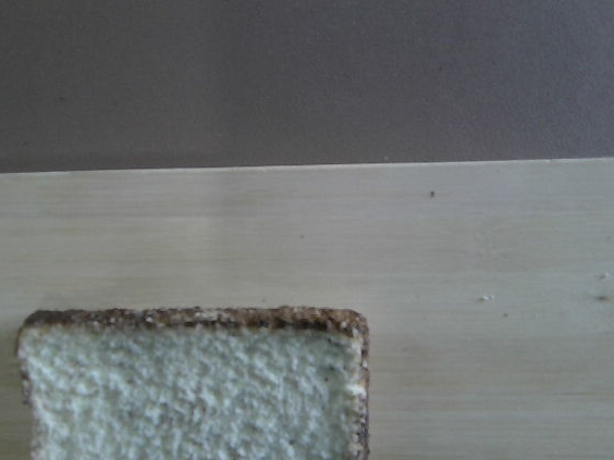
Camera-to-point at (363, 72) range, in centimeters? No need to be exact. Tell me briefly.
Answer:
18cm.
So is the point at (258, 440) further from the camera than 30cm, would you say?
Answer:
No
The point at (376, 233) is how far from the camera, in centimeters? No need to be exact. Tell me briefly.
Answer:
Roughly 17cm from the viewpoint.
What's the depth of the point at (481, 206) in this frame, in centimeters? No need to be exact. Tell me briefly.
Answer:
16cm or so.
